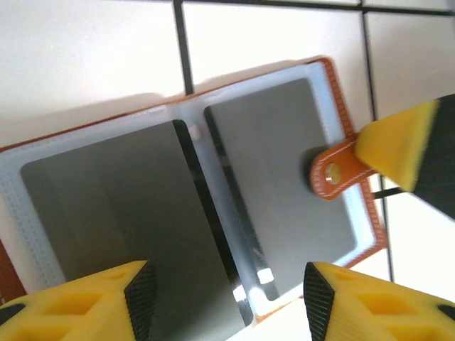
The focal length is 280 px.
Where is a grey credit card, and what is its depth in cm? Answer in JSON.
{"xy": [122, 199], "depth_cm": 9.5}
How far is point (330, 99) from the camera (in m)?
0.129
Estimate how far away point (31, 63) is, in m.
0.098
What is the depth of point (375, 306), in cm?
7.1
